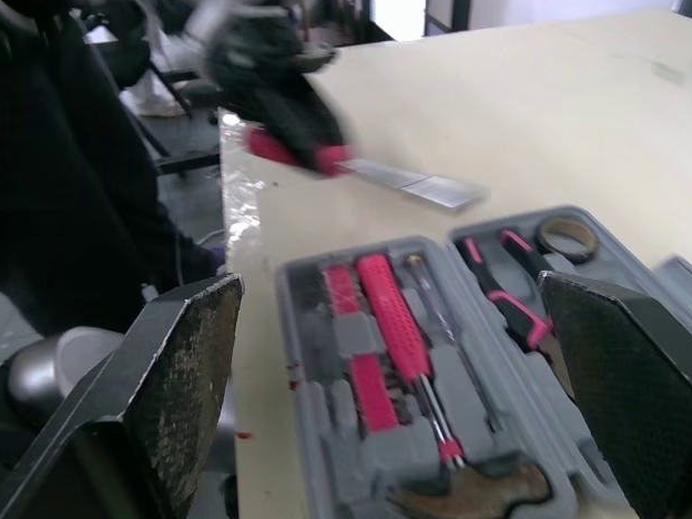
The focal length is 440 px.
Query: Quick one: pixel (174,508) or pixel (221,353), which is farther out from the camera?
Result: Pixel (221,353).
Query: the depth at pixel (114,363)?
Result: About 2.4 inches.
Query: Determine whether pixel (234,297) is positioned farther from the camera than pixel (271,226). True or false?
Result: False.
